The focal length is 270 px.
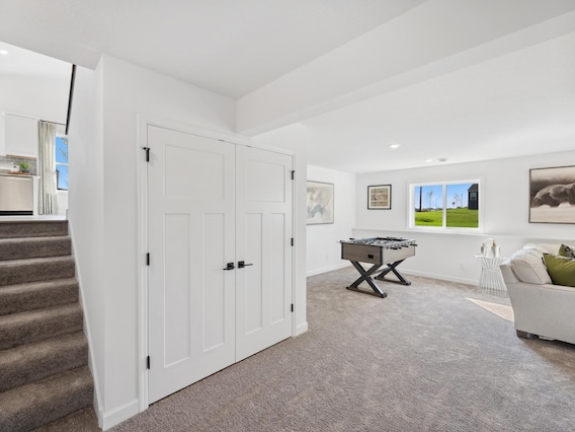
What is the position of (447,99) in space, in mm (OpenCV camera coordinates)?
(1406, -1017, 2415)

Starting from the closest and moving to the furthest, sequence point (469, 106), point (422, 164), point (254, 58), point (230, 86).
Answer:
point (254, 58) < point (230, 86) < point (469, 106) < point (422, 164)

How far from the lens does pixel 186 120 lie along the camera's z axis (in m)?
2.09

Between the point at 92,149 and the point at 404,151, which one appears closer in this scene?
the point at 92,149

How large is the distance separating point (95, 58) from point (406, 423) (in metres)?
3.11

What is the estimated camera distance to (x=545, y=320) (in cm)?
288

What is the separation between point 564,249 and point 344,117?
3378 millimetres

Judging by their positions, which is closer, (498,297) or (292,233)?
(292,233)

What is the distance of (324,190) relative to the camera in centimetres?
597

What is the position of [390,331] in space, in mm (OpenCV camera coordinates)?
(1184, 1329, 3155)

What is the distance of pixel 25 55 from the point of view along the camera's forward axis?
14.8 ft

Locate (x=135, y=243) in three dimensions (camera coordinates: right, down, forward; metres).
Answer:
(-1.05, 0.19, 1.82)

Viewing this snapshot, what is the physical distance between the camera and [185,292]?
81.7 inches

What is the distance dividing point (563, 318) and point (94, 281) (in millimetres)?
4266

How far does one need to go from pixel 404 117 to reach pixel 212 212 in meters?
2.17

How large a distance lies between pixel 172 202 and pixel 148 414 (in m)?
1.46

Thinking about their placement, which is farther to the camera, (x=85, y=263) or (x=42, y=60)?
(x=42, y=60)

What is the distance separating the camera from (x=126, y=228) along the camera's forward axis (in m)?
1.78

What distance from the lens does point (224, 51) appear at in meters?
1.66

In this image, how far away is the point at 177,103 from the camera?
2.04 m

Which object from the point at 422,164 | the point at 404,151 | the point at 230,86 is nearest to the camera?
the point at 230,86

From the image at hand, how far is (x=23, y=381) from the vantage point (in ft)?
5.78

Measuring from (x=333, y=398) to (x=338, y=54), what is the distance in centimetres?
234
